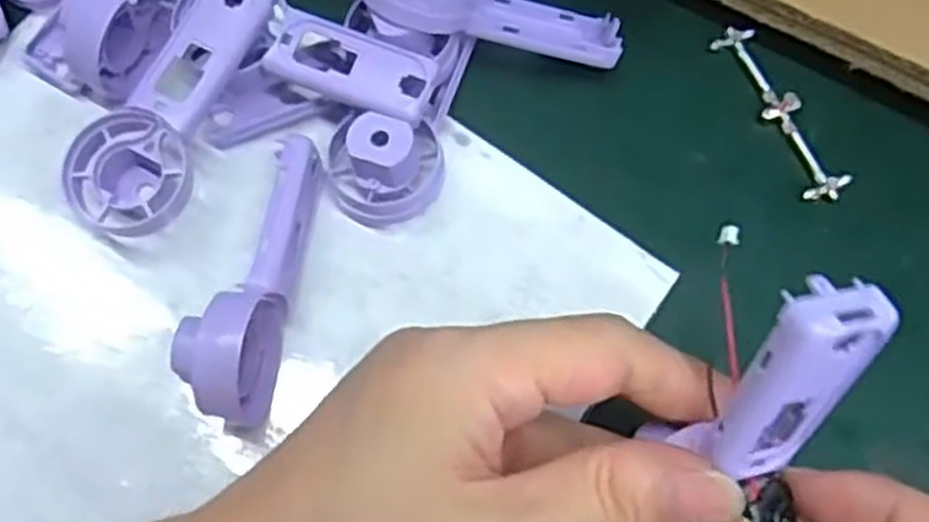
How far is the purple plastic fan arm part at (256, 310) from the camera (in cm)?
28.7
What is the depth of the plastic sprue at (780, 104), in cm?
32.6
